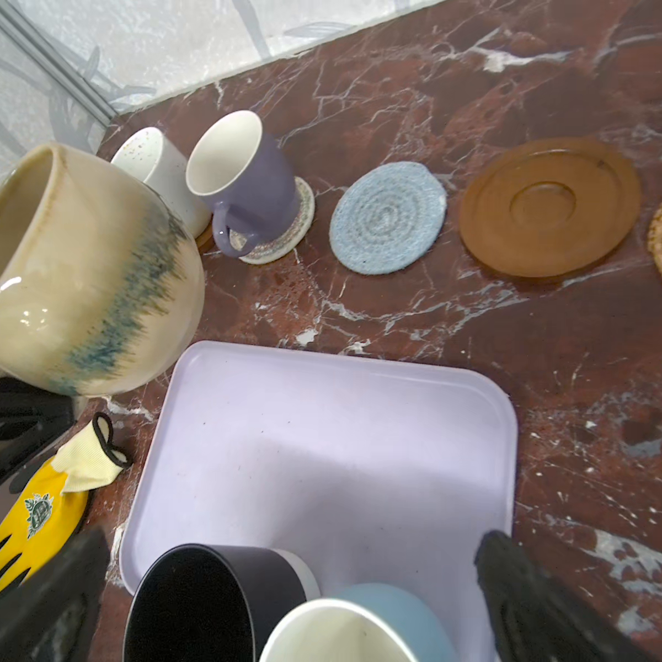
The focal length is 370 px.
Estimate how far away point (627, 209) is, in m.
0.242
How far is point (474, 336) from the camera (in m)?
0.273
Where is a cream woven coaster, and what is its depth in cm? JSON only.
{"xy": [287, 240], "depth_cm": 38.5}
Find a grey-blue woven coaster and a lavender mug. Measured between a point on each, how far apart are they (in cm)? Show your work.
Grey-blue woven coaster: at (387, 218), depth ≈ 33.5 cm
Lavender mug: at (246, 183), depth ≈ 32.7 cm
Offset across the image ≈ 12.8 cm
Depth offset = 33.5 - 32.7 = 0.8 cm
Distance = √(offset across the image² + depth offset²) = √(12.8² + 0.8²) = 12.8 cm
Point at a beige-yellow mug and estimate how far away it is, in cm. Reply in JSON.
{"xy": [74, 270], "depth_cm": 13.4}
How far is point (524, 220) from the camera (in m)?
0.277
